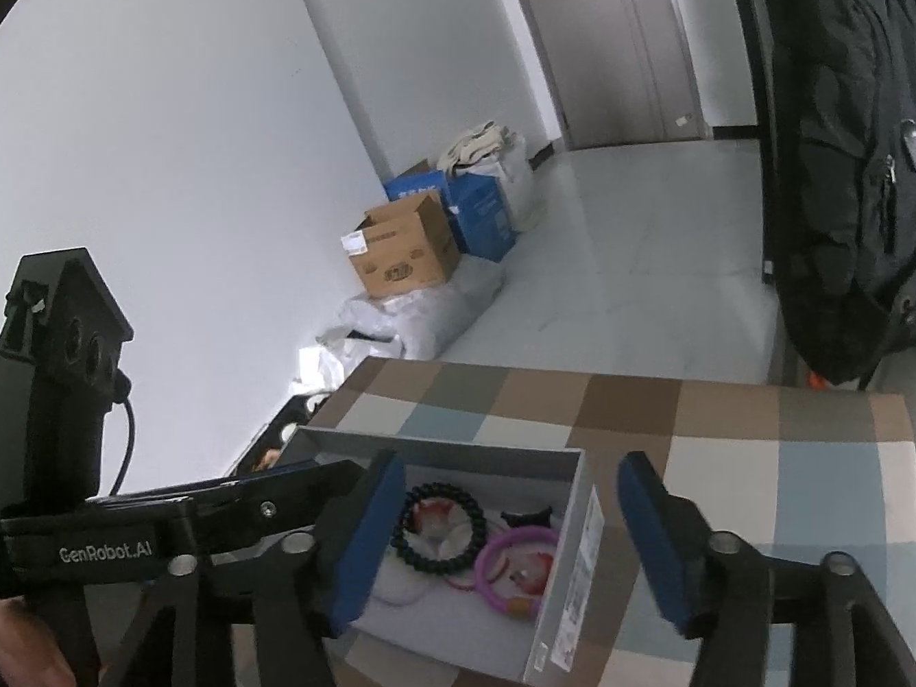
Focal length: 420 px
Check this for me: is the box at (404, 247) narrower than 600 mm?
Yes
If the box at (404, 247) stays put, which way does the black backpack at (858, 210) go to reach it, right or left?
Left
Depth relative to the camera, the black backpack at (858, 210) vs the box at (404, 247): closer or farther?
Closer
